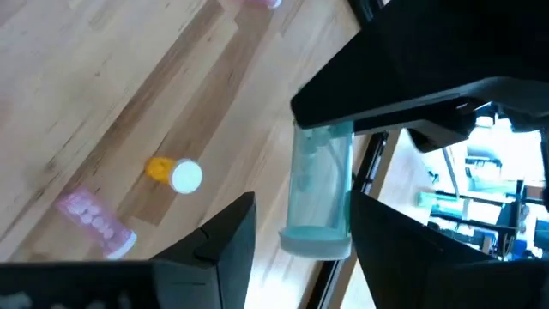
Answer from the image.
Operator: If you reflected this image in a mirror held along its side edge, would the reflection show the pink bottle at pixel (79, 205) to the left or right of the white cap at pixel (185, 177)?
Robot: right
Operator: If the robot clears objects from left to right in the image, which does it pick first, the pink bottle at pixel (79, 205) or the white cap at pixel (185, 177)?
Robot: the pink bottle
